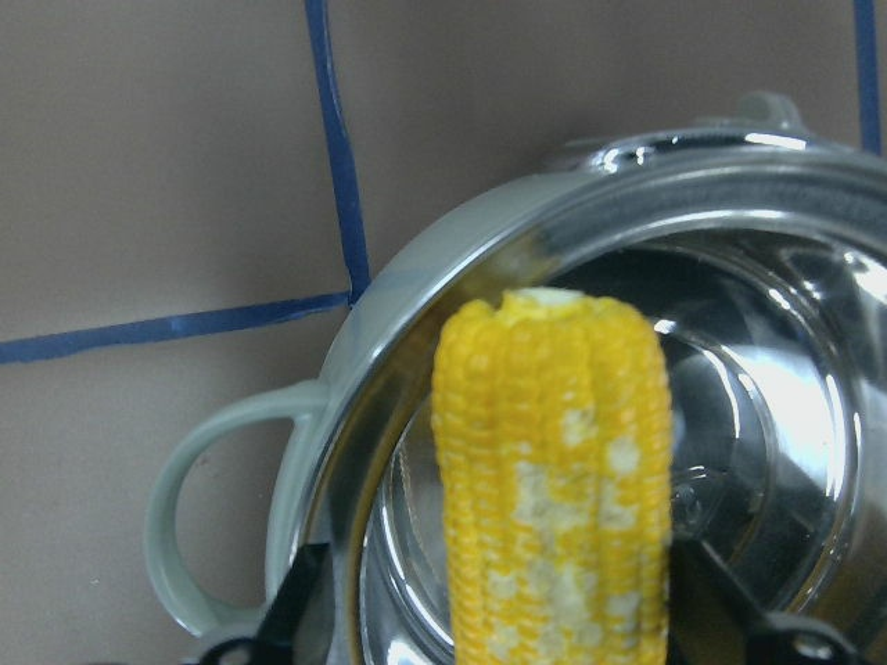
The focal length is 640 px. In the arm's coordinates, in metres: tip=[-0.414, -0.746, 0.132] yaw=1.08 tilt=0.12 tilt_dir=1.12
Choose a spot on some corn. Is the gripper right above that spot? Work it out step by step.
Corn: at (552, 402)
Going straight down, the gripper lands at: (497, 565)
Error right in the image ≈ 0.009 m
Error up in the image ≈ 0.045 m
Image right, in the arm's axes = (cos(yaw), sin(yaw)) = (cos(1.08), sin(1.08)) = (0.471, 0.882)
Image up, in the arm's axes = (-sin(yaw), cos(yaw)) = (-0.882, 0.471)
Move = error right × image right + error up × image up = 0.009 × (0.471, 0.882) + 0.045 × (-0.882, 0.471) = (-0.035, 0.029) m
New position = tip + move = (-0.414, -0.746) + (-0.035, 0.029) = (-0.449, -0.717) m
Distance to move = √((-0.035)² + 0.029²) = 0.045 m
Lined up (within 0.02 m)? 0.045 ≥ 0.02, so no
